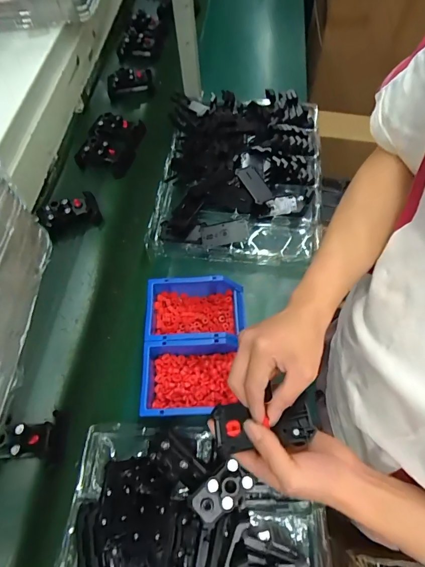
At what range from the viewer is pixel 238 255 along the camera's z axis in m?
0.752

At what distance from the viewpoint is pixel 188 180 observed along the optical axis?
83.8 centimetres

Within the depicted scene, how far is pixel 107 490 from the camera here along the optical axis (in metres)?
0.553

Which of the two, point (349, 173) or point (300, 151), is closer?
point (300, 151)

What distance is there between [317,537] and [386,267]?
16.27 inches

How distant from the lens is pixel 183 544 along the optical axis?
49.1cm

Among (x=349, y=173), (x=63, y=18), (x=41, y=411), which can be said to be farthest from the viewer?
(x=349, y=173)

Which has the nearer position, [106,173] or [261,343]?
[261,343]

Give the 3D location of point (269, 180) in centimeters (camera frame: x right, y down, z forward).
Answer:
(13.5, -24.4, 84.1)

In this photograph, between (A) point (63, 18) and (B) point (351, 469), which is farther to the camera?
(A) point (63, 18)

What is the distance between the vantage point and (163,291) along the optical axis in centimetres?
67.7

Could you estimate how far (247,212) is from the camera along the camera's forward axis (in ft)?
2.646

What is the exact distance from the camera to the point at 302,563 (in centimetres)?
50.0

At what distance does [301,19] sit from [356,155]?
1.587m

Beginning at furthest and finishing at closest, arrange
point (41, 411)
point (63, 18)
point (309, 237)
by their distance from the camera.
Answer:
point (309, 237)
point (41, 411)
point (63, 18)

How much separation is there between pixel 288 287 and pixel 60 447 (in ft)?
1.736

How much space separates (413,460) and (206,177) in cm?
69.2

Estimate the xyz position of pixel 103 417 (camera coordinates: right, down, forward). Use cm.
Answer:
(-20.4, 25.2, 66.4)

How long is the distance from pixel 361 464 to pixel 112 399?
0.483 m

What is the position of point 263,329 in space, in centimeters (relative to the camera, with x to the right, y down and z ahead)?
(5.2, 4.7, 35.5)

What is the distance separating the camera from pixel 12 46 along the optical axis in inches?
15.23

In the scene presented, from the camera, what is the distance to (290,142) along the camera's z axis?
84.9 centimetres

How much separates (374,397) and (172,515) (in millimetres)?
330
